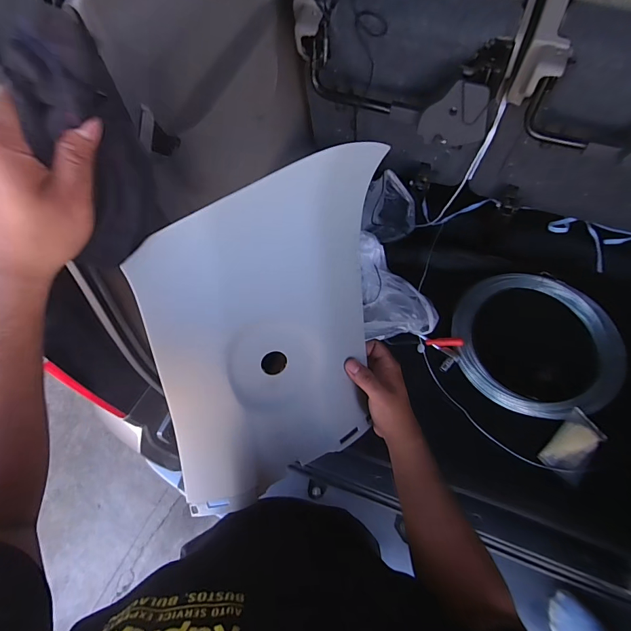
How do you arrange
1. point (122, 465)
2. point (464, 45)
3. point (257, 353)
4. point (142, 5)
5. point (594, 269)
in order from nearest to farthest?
1. point (257, 353)
2. point (142, 5)
3. point (464, 45)
4. point (594, 269)
5. point (122, 465)

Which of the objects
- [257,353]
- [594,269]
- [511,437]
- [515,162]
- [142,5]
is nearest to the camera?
[257,353]

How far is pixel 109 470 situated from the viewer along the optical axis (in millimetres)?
1516

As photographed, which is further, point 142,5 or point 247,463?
point 142,5

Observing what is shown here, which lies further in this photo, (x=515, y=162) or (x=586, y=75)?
(x=515, y=162)

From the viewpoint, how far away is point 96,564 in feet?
4.47

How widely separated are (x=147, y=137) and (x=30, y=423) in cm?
41.0

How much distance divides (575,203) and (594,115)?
37.0cm

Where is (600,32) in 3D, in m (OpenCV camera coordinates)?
(0.544, -0.537, 0.750)

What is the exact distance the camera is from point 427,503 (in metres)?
0.45

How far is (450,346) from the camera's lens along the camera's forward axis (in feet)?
3.31

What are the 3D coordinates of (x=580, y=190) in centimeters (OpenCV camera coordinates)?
(72.5, -33.5, 105.2)

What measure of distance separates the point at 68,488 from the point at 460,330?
1.57 meters

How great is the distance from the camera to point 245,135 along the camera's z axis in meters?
0.92

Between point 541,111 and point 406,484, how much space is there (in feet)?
2.84

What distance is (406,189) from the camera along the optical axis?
112.4 centimetres

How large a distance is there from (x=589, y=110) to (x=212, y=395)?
94.3 cm

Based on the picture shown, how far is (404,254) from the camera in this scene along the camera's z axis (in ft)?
3.98

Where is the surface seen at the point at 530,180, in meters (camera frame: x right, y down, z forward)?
(0.597, -0.369, 1.067)

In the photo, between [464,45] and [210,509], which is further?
[464,45]

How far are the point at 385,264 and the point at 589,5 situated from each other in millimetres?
630

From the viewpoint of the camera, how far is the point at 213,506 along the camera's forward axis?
0.45 meters

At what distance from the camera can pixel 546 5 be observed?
0.75 metres
